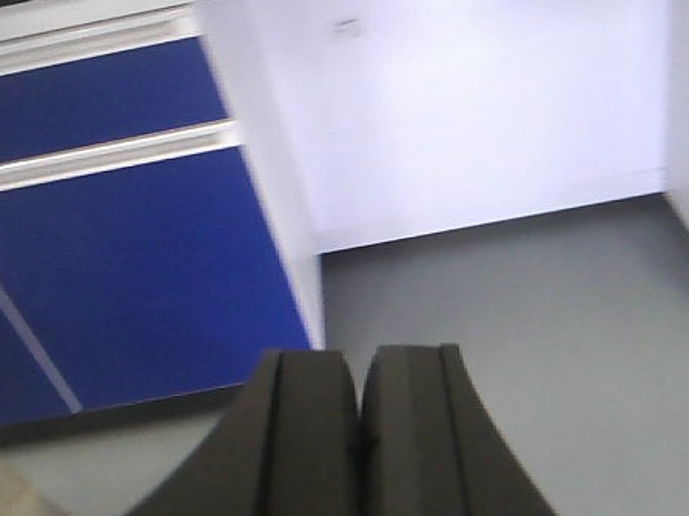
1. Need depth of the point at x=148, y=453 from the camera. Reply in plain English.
It's 46.1 inches away.
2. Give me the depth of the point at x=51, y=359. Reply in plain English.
Estimated at 43.4 inches.
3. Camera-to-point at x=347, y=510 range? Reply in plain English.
3.3 inches from the camera.
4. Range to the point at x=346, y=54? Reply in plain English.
Depth: 46.4 inches.
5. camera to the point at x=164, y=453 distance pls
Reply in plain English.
The depth is 46.0 inches.
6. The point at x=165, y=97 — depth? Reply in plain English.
Estimated at 33.6 inches.
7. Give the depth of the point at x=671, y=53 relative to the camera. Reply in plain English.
About 45.6 inches.
